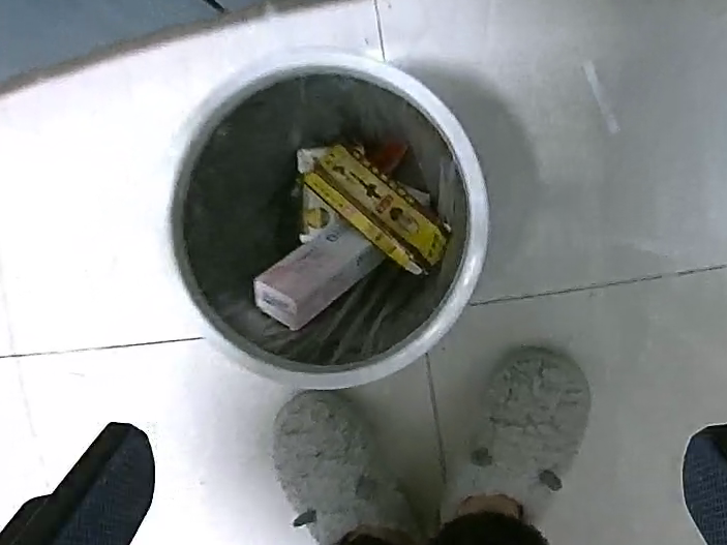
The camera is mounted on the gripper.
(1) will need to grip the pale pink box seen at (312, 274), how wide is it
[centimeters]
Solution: 5.8 cm
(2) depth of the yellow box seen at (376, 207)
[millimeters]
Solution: 585 mm
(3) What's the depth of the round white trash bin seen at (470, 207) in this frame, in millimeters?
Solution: 450 mm
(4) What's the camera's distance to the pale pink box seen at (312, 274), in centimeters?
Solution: 54.7 cm
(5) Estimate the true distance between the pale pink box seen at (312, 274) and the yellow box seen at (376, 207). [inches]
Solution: 3.5 in
